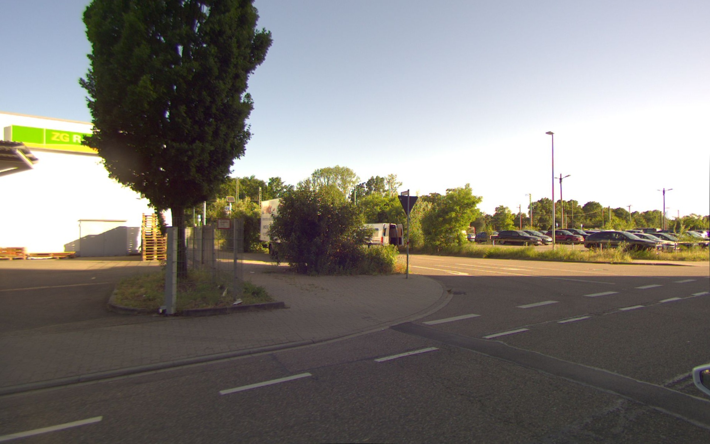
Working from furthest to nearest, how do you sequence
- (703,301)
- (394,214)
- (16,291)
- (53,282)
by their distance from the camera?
(394,214) → (53,282) → (16,291) → (703,301)

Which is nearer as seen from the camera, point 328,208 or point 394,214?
point 328,208

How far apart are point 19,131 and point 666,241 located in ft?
141

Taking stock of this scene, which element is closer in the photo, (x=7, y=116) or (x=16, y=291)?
(x=16, y=291)

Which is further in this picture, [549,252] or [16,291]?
[549,252]

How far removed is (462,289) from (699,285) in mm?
7058

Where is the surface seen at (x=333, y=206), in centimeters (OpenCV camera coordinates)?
(-95, -68, 1422)

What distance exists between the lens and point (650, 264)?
61.2 ft

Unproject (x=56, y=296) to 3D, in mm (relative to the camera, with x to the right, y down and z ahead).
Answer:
(-6880, 1574, 8300)

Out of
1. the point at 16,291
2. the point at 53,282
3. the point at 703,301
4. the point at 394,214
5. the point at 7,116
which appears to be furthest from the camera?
the point at 394,214

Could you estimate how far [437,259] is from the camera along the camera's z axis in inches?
831

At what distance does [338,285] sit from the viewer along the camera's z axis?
10.7m

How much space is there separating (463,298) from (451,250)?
69.9 feet

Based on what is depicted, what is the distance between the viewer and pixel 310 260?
14284 millimetres

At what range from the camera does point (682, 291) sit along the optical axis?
9.88 metres

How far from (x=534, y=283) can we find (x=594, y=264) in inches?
379

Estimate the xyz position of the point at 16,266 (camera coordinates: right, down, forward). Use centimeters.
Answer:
(-1346, 159, 1436)

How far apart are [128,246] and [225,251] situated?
64.4 feet

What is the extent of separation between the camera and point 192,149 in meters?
8.85

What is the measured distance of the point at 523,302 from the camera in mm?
8595

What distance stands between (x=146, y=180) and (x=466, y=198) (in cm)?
2614

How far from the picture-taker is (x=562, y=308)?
302 inches

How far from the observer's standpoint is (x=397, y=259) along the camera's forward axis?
16.0 metres
